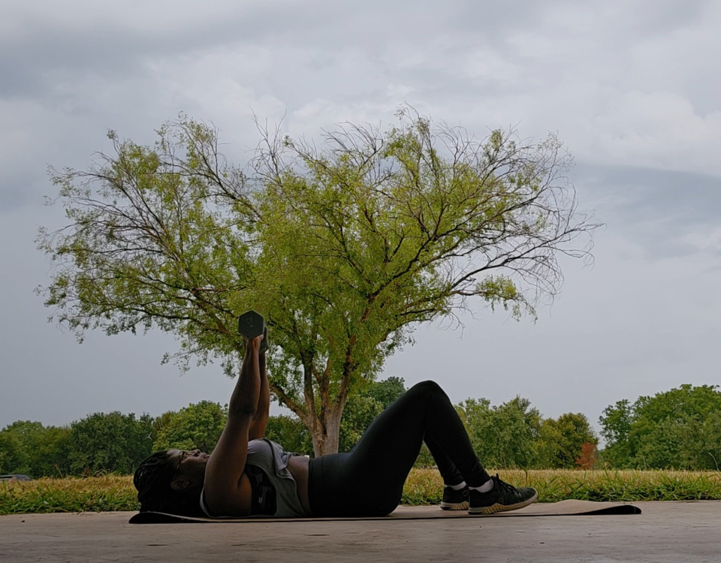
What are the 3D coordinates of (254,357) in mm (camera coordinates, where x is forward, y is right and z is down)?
(3203, -476, 344)

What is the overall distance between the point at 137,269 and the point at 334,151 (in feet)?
17.0

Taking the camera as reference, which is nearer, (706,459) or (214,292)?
(214,292)

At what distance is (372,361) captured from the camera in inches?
639

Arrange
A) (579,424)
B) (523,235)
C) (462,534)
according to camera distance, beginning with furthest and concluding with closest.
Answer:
(579,424)
(523,235)
(462,534)

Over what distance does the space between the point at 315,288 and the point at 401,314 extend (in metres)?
2.26

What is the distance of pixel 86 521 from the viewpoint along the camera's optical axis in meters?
4.21

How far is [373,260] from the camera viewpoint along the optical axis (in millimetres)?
15070

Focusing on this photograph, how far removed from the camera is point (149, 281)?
53.0ft

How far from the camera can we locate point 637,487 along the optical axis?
6.48 metres

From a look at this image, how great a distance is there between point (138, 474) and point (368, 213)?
37.4ft

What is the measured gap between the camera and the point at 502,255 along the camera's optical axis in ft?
51.5

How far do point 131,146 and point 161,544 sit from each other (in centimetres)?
1615

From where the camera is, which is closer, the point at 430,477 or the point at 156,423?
the point at 430,477

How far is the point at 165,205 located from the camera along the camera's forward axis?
54.3 feet

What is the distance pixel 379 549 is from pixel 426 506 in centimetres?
367

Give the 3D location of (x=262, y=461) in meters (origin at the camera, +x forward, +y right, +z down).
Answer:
(3.54, -0.49, 0.90)

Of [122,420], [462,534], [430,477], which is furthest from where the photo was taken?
[122,420]

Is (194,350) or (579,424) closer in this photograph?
(194,350)

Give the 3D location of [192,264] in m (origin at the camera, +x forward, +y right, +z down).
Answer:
(15.87, -3.75, -0.38)

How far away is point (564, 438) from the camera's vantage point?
99.6 ft

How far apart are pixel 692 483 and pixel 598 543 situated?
4645 millimetres

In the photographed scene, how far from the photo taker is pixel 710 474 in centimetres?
759
